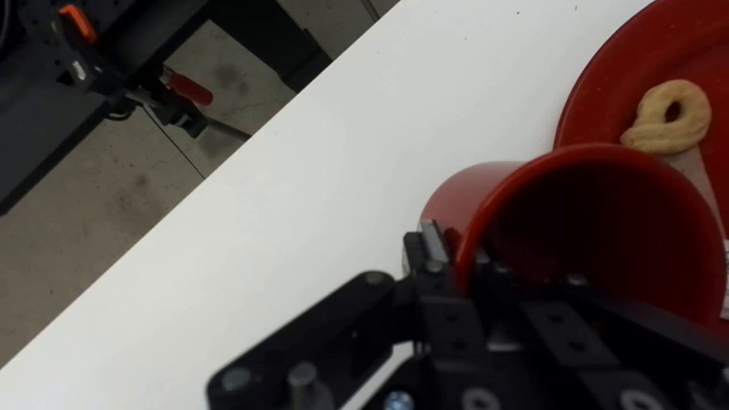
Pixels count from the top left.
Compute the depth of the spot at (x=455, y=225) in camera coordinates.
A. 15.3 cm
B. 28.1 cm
A
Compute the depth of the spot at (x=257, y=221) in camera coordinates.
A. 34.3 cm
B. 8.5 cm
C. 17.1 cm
A
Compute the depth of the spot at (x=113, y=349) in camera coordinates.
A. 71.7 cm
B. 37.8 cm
B
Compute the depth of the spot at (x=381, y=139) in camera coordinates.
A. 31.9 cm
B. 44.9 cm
A
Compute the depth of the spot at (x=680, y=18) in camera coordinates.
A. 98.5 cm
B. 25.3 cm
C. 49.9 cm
B
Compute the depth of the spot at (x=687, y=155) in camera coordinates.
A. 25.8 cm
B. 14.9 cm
A
